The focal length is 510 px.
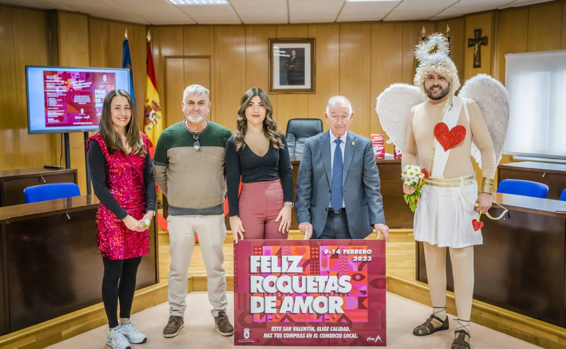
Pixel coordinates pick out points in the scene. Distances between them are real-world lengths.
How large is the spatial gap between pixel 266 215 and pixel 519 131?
4877 mm

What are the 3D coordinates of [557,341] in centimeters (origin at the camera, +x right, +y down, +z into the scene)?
(158, 96, 292)

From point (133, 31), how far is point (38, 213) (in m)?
4.84

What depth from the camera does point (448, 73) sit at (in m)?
2.84

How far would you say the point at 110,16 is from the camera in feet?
22.1

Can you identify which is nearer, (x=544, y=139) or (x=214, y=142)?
(x=214, y=142)

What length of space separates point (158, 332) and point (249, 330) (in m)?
0.75

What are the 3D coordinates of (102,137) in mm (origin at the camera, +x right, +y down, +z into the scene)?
(-980, -203, 2744)

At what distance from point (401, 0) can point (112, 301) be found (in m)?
4.84

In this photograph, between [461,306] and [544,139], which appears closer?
[461,306]

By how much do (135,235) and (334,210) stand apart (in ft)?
3.70

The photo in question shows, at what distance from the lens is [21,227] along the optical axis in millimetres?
3012

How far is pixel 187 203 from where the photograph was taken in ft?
9.70

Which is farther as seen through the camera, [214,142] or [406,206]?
[406,206]

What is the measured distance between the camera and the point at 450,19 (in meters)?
7.22

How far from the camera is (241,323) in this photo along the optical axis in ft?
9.12

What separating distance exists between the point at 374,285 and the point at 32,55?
532 cm

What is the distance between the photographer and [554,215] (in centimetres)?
296

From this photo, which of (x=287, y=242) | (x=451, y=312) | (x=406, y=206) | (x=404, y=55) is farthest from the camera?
(x=404, y=55)

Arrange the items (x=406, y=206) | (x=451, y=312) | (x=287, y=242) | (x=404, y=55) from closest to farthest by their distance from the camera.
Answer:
1. (x=287, y=242)
2. (x=451, y=312)
3. (x=406, y=206)
4. (x=404, y=55)

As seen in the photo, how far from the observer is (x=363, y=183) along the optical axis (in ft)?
9.37

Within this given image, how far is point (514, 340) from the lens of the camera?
3.09 m

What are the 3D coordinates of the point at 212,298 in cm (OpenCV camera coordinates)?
(-44, 77, 316)
